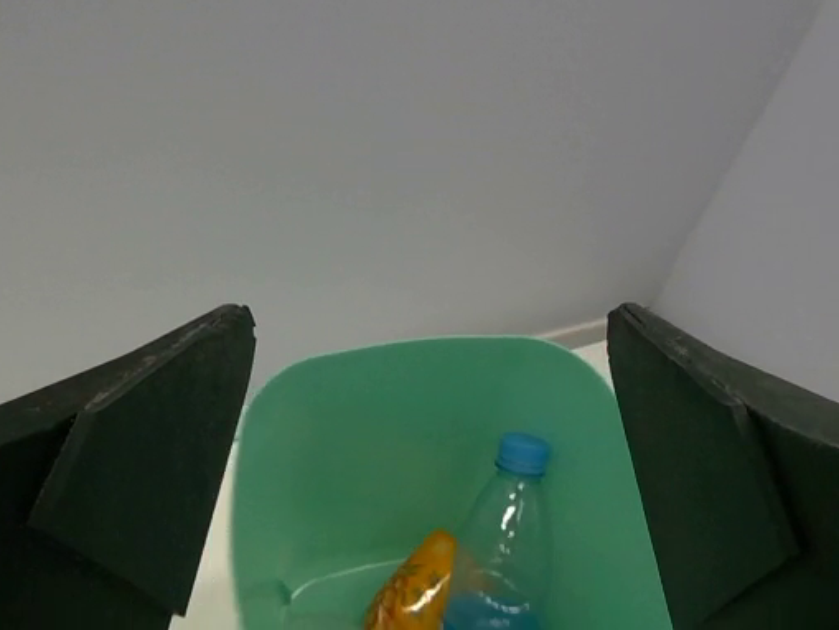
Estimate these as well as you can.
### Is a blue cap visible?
yes

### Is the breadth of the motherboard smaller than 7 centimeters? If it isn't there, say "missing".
missing

